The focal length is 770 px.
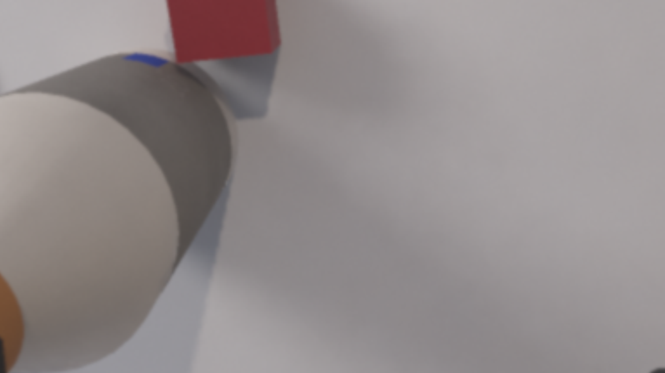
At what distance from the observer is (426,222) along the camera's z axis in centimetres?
27.1

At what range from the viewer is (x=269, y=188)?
26.9 cm

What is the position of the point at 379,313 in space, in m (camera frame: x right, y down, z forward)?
(0.017, 0.047, 0.281)

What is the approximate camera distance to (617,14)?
0.818 feet

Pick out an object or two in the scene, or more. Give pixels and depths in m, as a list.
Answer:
- block (221, 6): 0.225 m
- bottle (26, 228): 0.136 m

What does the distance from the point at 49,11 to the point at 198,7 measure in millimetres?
62

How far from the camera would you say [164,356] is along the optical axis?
28.9cm

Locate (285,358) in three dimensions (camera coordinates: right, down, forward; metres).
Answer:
(-0.018, 0.065, 0.287)

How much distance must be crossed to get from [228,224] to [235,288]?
0.98 inches

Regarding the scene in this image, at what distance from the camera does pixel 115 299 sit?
0.498ft

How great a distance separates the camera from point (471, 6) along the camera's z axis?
250mm

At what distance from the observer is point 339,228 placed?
0.272 metres

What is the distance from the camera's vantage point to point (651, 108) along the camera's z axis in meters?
0.257
